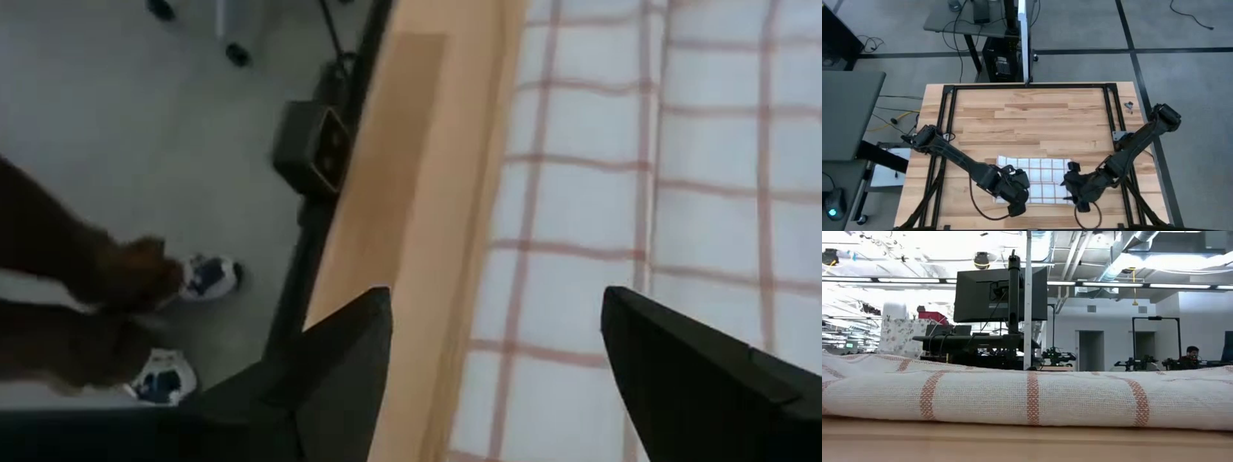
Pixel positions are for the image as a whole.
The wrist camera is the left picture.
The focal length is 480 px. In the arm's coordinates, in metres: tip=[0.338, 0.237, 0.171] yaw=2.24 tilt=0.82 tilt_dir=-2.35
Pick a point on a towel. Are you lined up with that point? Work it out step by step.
Towel: at (714, 183)
Spot straight below the gripper: (519, 396)
Error right in the image ≈ 0.128 m
Error up in the image ≈ 0.123 m
Image right, in the arm's axes = (cos(yaw), sin(yaw)) = (cos(2.24), sin(2.24)) = (-0.620, 0.784)
Image up, in the arm's axes = (-sin(yaw), cos(yaw)) = (-0.784, -0.620)
Move = error right · image right + error up · image up = 0.128 · (-0.620, 0.784) + 0.123 · (-0.784, -0.620) = (-0.176, 0.024) m
Goal = tip + move = (0.338, 0.237) + (-0.176, 0.024) = (0.162, 0.261) m
Length of the move = √((-0.176)² + 0.024²) = 0.178 m
Lined up (within 0.02 m)? 0.178 ≥ 0.02, so no
